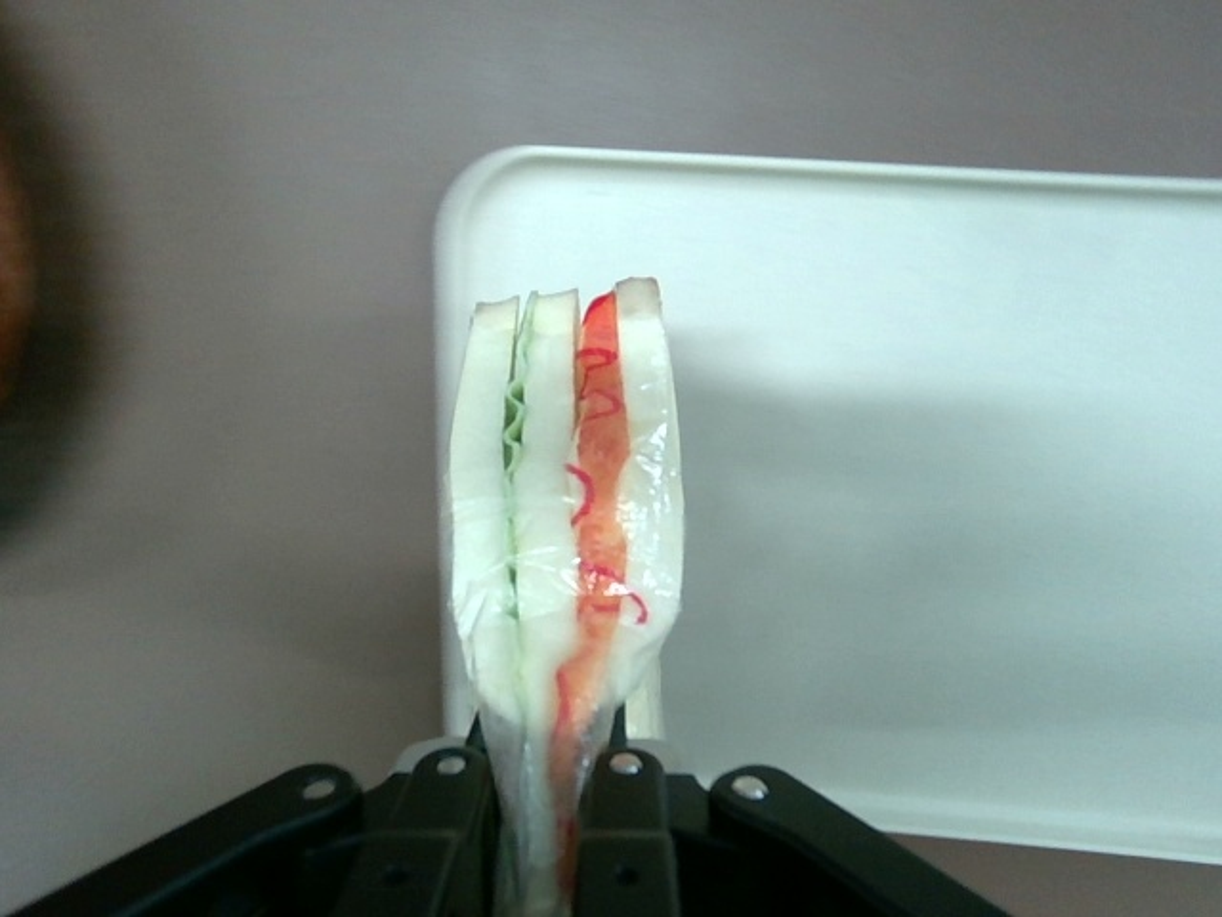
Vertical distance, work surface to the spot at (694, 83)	0.0 centimeters
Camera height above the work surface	27.9 centimeters
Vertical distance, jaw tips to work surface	13.8 centimeters
